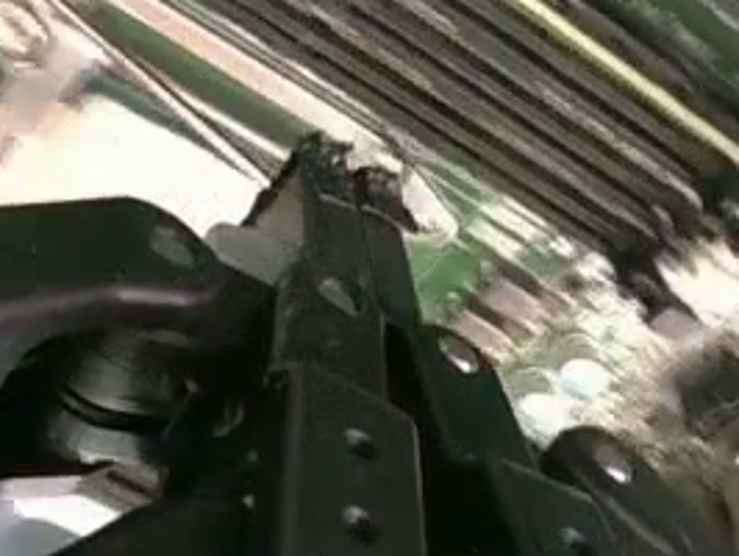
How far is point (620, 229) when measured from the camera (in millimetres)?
204

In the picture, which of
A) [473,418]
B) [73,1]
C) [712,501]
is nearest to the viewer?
[473,418]

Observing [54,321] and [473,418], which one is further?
[473,418]

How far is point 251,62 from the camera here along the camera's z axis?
18.5 centimetres

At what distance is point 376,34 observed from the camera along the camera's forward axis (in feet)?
0.593

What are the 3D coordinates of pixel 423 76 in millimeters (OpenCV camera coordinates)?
(9, -34, 187)

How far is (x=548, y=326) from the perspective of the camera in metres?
0.224

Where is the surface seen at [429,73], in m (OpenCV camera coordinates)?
(0.010, -0.034, 0.186)

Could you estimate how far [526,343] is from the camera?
22.7 centimetres

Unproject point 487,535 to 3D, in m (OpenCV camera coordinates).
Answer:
(0.010, 0.022, 0.097)

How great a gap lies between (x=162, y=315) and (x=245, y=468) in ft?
0.060

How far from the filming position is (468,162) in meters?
0.198

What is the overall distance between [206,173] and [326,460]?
0.113 m

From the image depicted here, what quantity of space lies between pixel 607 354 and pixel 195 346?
5.34 inches

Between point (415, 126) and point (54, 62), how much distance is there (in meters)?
0.062

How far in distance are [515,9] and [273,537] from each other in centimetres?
12.1

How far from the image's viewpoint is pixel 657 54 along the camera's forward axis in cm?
18.4

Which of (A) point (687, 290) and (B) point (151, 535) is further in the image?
(A) point (687, 290)

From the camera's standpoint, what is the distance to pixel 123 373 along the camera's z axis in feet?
0.346

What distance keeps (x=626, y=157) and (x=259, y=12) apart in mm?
67

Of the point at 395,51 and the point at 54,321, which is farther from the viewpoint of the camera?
the point at 395,51

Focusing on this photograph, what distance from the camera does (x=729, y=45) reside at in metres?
0.183

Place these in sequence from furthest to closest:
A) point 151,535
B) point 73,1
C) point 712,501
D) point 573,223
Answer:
point 712,501 → point 573,223 → point 73,1 → point 151,535
